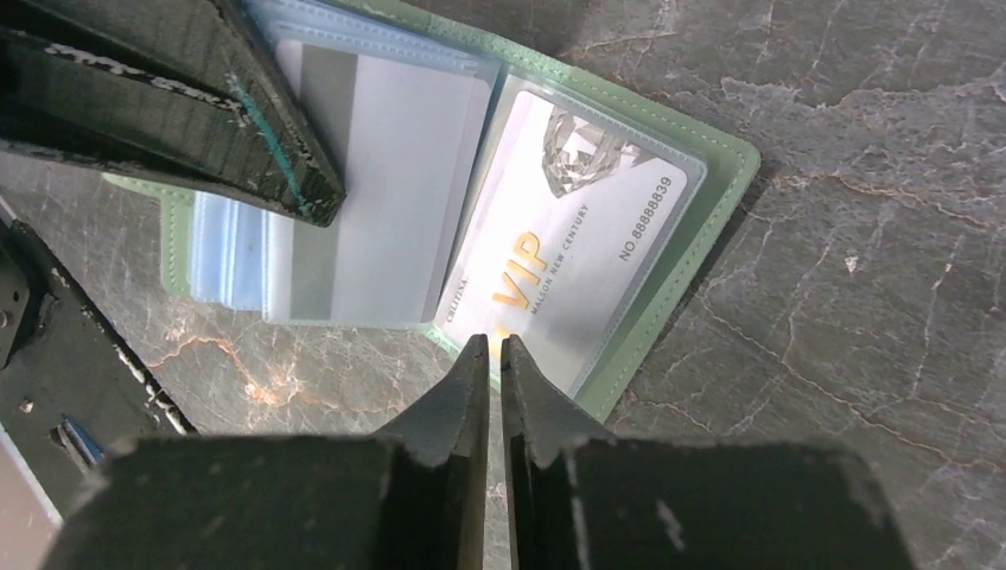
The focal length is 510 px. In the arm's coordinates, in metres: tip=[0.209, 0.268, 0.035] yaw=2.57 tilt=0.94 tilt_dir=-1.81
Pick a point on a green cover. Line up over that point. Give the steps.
Green cover: at (731, 157)
Spot straight below the gripper: (528, 334)
Gap right in the image ≈ 0.063 m
Gap up in the image ≈ 0.054 m
Image right, in the arm's axes = (cos(yaw), sin(yaw)) = (cos(2.57), sin(2.57)) = (-0.841, 0.541)
Image up, in the arm's axes = (-sin(yaw), cos(yaw)) = (-0.541, -0.841)
Move = gap right × image right + gap up × image up = 0.063 × (-0.841, 0.541) + 0.054 × (-0.541, -0.841) = (-0.082, -0.011) m
Target = tip + move = (0.209, 0.268) + (-0.082, -0.011) = (0.127, 0.257) m
Distance to move = √((-0.082)² + (-0.011)²) = 0.083 m
Lined up before the move (within 0.02 m)? 0.083 ≥ 0.02, so no
